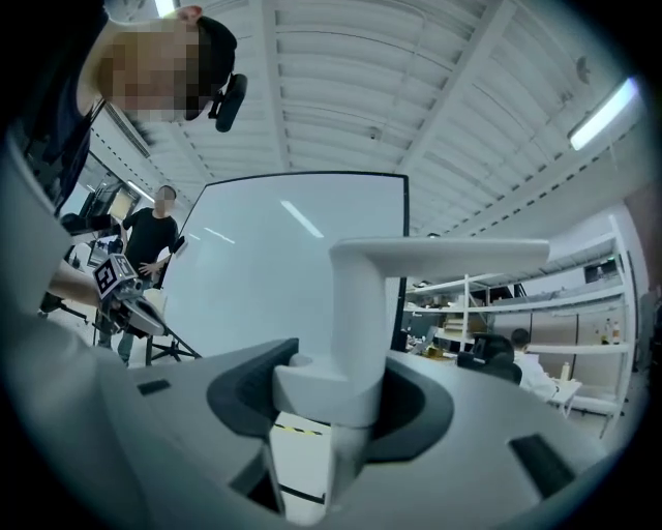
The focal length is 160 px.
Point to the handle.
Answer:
[362, 312]

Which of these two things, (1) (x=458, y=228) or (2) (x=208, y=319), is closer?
(2) (x=208, y=319)

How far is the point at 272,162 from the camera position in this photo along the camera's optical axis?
2002 mm

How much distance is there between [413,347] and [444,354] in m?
0.435

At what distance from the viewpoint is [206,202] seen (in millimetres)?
760

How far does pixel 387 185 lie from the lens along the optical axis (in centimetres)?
54.3

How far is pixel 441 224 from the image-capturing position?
2.398m

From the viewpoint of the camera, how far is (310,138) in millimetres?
1540

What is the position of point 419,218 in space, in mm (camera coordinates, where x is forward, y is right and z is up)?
(2469, 1560, 776)

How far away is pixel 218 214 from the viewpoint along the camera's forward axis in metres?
0.684

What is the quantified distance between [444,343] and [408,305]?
1.308 meters

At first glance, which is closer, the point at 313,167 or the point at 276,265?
the point at 276,265

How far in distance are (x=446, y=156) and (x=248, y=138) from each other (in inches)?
96.19

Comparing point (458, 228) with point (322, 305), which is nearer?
point (322, 305)

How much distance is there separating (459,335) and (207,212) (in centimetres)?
297.2

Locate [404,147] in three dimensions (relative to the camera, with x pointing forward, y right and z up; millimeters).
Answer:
(1386, 816, 1267)

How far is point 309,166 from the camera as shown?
77.71 inches

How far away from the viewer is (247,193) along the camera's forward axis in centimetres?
68.4
